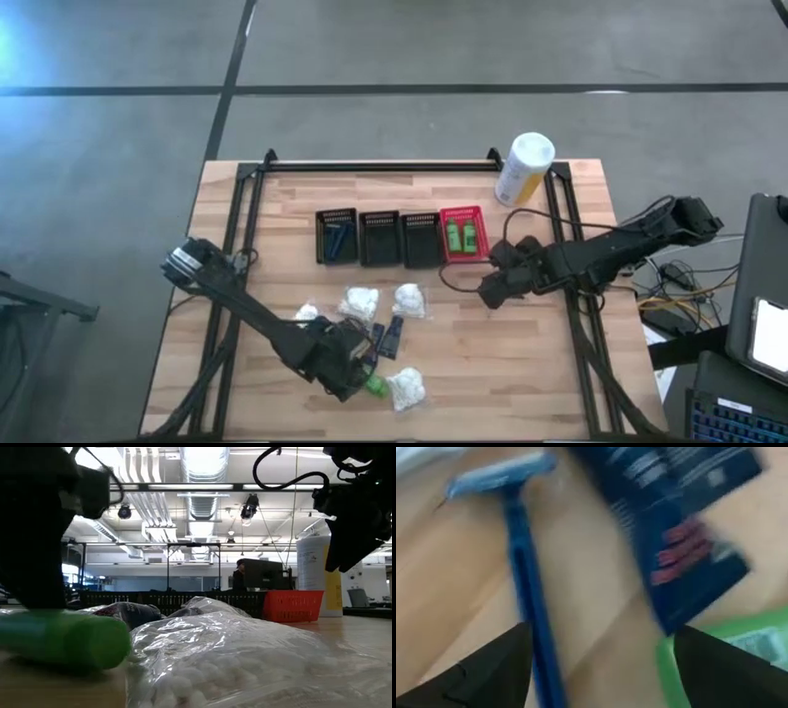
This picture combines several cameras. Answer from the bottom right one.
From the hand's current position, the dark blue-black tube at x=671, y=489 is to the right.
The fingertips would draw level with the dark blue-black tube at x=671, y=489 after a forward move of 1.4 centimetres.
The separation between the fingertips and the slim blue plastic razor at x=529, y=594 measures 3.1 centimetres.
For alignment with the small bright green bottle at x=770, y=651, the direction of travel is right.
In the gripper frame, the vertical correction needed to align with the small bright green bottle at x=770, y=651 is 0.6 centimetres down.
